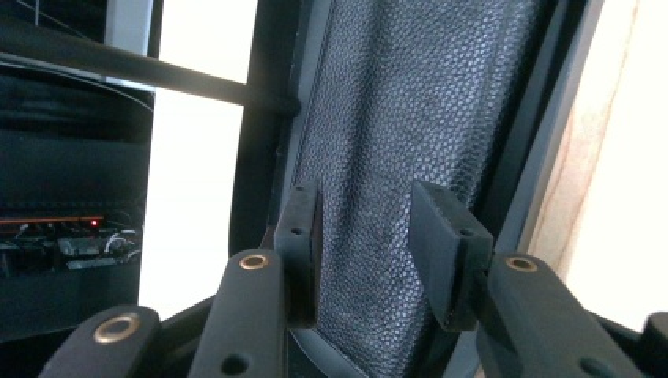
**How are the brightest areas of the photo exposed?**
They are overexposed and look almost pure white.

**Range to point <613, 95>? A rough figure will do.**
11 centimeters

**Distance from point <246, 235> to the black pebbled leather tray at pixel <426, 111>? A rough figure will do.**
13 centimeters

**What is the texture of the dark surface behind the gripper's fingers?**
It has a pebbled, leather-like grain.

**Is point <218, 203> in front of point <394, 118>, as seen from the camera? True or false?**
False

**Quick one: depth of the black pebbled leather tray at pixel <426, 111>? A rough figure will do.**
14 centimeters

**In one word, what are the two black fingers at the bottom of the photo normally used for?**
Gripping

